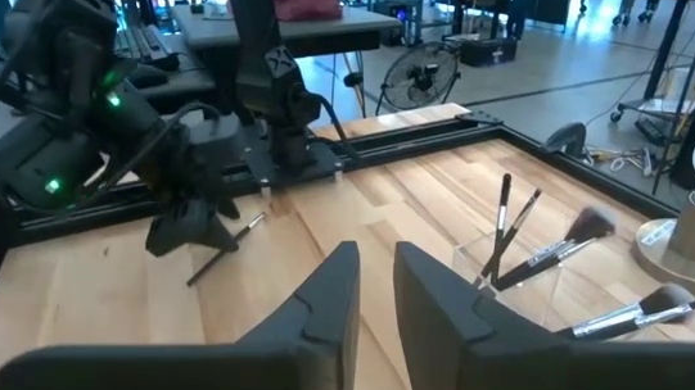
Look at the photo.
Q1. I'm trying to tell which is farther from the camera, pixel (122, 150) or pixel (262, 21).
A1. pixel (262, 21)

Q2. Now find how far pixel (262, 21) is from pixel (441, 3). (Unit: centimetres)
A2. 483.0

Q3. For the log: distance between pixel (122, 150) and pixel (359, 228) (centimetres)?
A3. 26.5

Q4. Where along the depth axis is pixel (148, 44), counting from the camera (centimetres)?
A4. 95.4

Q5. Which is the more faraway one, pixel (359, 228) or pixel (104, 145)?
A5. pixel (359, 228)

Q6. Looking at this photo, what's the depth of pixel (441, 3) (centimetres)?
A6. 472.1

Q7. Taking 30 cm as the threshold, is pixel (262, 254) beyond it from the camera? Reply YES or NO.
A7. YES

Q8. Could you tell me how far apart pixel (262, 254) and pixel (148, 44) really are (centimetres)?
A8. 74.6

